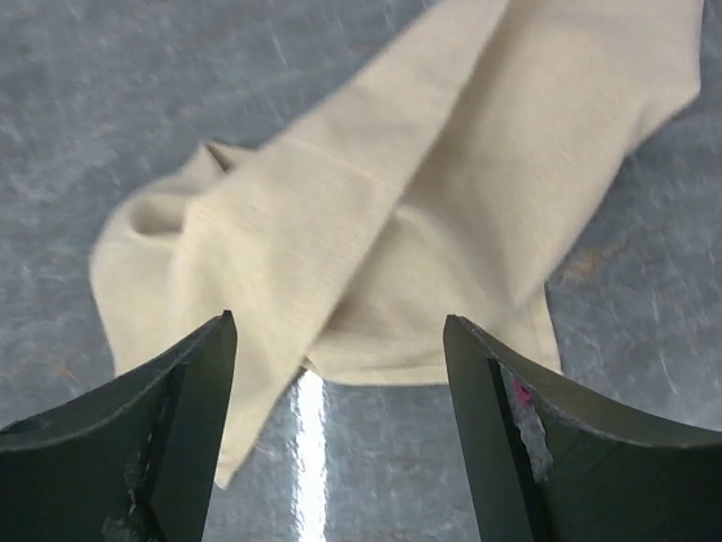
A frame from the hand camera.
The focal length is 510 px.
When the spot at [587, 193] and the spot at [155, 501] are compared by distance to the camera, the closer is the spot at [155, 501].
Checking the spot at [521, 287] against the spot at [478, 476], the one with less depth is the spot at [478, 476].
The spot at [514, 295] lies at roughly 10.2 inches from the camera.
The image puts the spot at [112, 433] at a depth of 2.8 inches.
